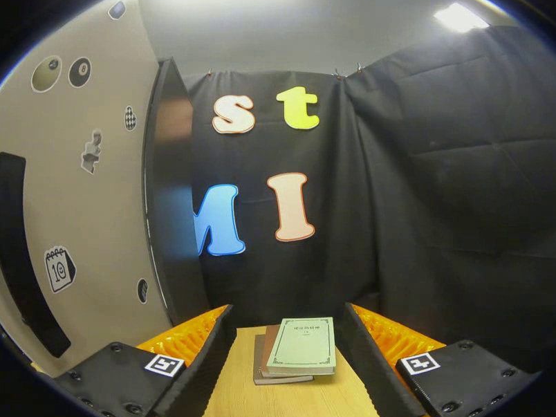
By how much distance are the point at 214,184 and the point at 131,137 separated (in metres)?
0.539

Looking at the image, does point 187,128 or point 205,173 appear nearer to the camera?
point 187,128

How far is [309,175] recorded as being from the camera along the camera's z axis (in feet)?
2.831

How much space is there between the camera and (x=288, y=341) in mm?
459

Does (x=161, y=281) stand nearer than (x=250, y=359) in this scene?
Yes

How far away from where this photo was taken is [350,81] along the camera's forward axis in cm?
88.6

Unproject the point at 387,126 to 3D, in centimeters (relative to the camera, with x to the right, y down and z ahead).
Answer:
(41.1, -35.7, 71.6)

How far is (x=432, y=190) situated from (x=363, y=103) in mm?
517

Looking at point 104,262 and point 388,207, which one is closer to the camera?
point 104,262

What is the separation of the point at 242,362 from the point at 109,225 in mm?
527

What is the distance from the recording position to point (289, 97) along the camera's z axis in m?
0.900

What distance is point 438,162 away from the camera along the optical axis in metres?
0.578

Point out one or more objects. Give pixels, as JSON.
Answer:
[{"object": "cabinet door", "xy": [73, 196]}]

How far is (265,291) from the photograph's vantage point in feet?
2.677

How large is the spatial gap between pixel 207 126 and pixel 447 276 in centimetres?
110.6

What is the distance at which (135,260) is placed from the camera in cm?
26.5

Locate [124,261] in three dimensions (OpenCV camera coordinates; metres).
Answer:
(-0.205, 0.077, 0.234)

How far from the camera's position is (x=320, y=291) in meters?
0.830
